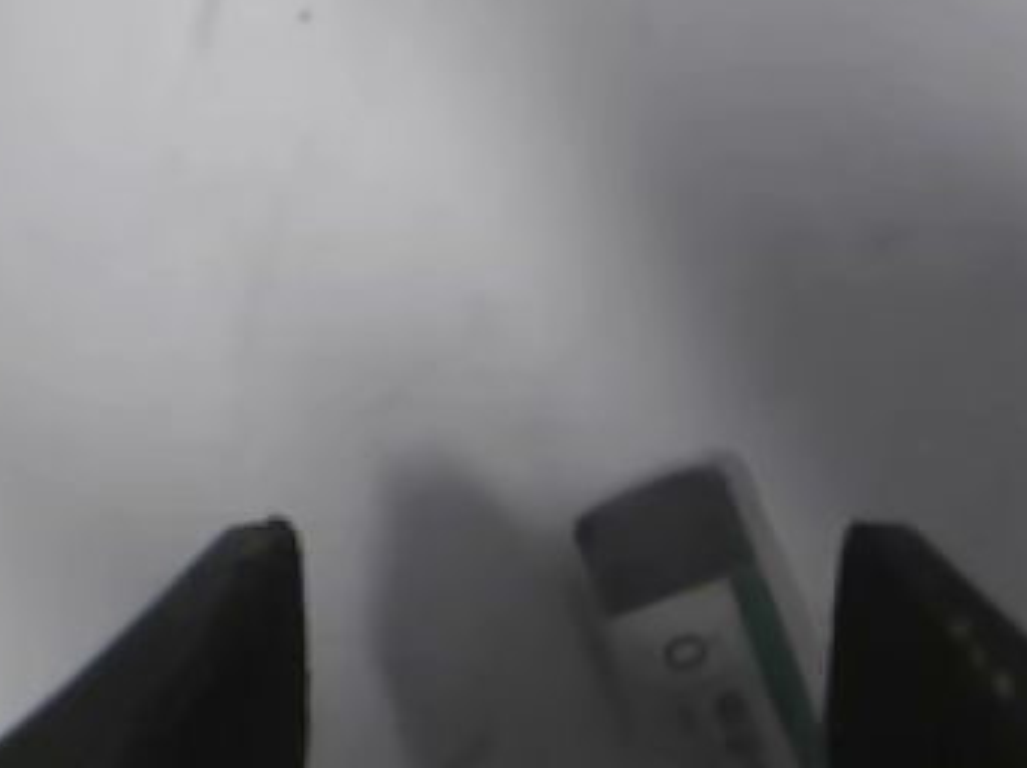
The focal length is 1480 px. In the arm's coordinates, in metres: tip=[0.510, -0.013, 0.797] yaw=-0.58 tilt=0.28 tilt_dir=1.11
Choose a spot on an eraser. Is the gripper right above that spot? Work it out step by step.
Eraser: pixel (706, 655)
Going straight down, the gripper lands at: (569, 584)
Gap right in the picture ≈ 0.013 m
Gap up in the picture ≈ -0.006 m
Picture right, in the arm's axes = (cos(yaw), sin(yaw)) = (cos(-0.58), sin(-0.58)) = (0.836, -0.548)
Picture up, in the arm's axes = (-sin(yaw), cos(yaw)) = (0.548, 0.836)
Move = gap right · picture right + gap up · picture up = 0.013 · (0.836, -0.548) + (-0.006) · (0.548, 0.836) = (0.008, -0.012) m
Goal = tip + move = (0.510, -0.013) + (0.008, -0.012) = (0.518, -0.025) m
Distance to move = √(0.008² + (-0.012)²) = 0.014 m
Lined up (within 0.02 m)? 0.014 < 0.02, so yes
